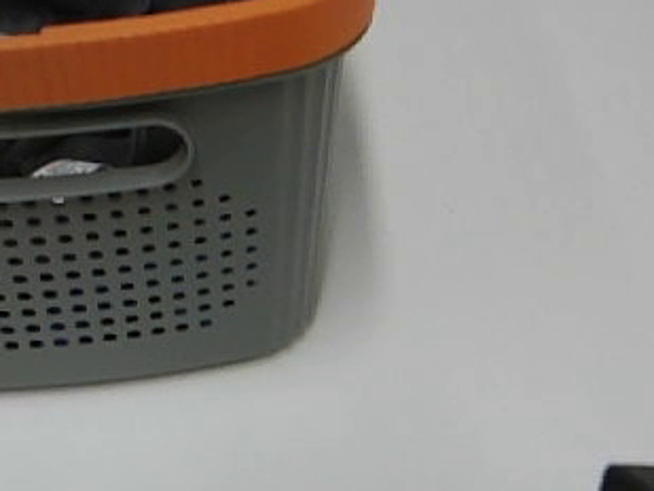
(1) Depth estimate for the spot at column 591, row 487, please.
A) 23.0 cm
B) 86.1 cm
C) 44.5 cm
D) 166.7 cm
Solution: C
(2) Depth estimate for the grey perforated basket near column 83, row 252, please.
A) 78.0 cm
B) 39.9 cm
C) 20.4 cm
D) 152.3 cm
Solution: B
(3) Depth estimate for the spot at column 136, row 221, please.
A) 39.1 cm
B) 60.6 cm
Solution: A
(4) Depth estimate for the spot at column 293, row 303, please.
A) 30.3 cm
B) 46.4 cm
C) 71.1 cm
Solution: B
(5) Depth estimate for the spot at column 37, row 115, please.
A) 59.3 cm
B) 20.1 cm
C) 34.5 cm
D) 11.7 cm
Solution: C
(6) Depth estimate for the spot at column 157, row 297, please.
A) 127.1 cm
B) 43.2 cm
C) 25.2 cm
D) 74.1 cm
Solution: B
